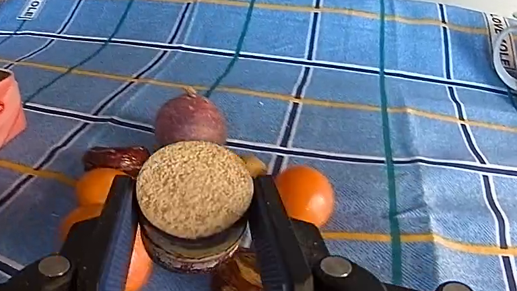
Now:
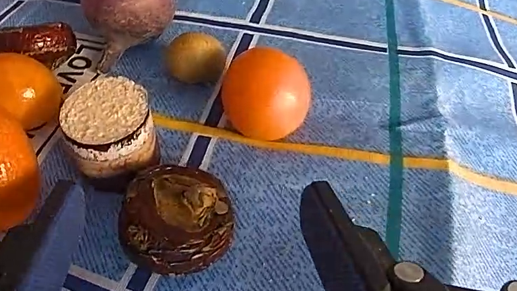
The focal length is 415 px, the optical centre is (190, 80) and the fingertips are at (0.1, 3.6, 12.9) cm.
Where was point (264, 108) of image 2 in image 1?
[302, 208]
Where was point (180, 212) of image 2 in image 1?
[256, 274]
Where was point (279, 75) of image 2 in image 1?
[310, 184]
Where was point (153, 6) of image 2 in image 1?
[214, 136]
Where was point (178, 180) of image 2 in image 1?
[252, 256]
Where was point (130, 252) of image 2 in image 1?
out of view
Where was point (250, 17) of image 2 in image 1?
[280, 142]
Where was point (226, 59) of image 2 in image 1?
[268, 175]
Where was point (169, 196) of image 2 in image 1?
[248, 265]
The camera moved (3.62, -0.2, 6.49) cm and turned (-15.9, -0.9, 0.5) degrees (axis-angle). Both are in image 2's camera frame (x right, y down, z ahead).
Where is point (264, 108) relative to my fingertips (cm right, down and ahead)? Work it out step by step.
In image 1: (302, 208)
Lens distortion: too large to triangulate
Depth ~ 15.3 cm
Right of the camera = (x - centre x) * depth / focal length = (264 - 190) * 15.3 / 415 = 2.7 cm
Down from the camera = (y - centre y) * depth / focal length = (108 - 80) * 15.3 / 415 = 1.0 cm
Offset = (right, down, depth) - fingertips = (2.7, 1.0, 15.3) - (0.1, 3.6, 12.9) = (2.6, -2.6, 2.4) cm
Between the fingers? no
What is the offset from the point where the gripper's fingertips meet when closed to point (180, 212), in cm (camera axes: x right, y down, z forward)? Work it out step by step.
In image 1: (256, 274)
Lens distortion: too large to triangulate
Depth ~ 11.8 cm
Right of the camera = (x - centre x) * depth / focal length = (180 - 190) * 11.8 / 415 = -0.3 cm
Down from the camera = (y - centre y) * depth / focal length = (212 - 80) * 11.8 / 415 = 3.8 cm
Offset = (right, down, depth) - fingertips = (-0.3, 3.8, 11.8) - (0.1, 3.6, 12.9) = (-0.4, 0.2, -1.1) cm
Between the fingers? yes
